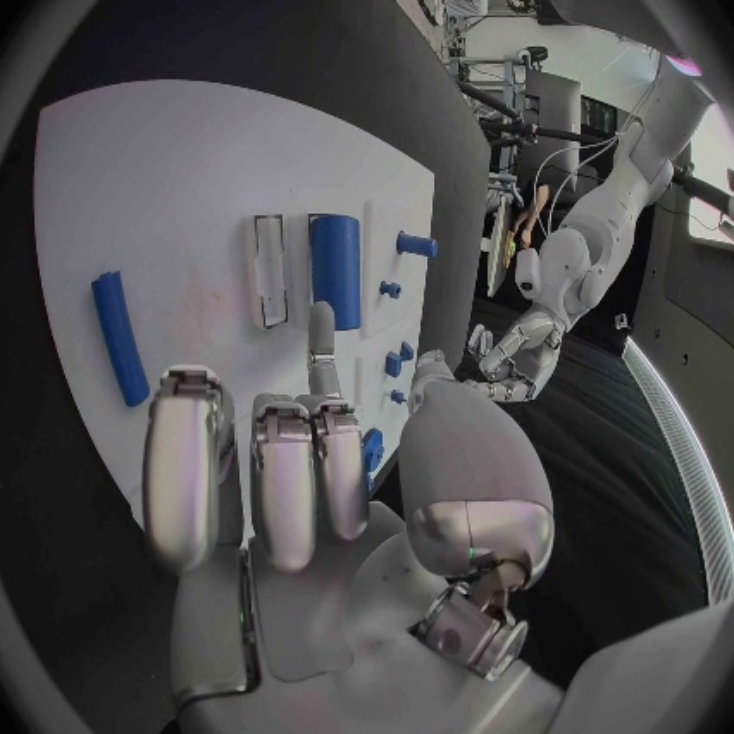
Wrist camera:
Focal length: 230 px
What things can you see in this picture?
Robot hands, blue parts, white board, white tray
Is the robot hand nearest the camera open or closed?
It looks partly open, with its fingers curled and nothing clearly held between them.
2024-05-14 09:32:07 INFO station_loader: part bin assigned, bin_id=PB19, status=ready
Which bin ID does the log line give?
PB19
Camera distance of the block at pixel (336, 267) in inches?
5.5 inches
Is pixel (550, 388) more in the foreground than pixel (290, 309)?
No
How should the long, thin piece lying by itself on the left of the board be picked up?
Grip it gently across its narrow width near the middle so it stays balanced.
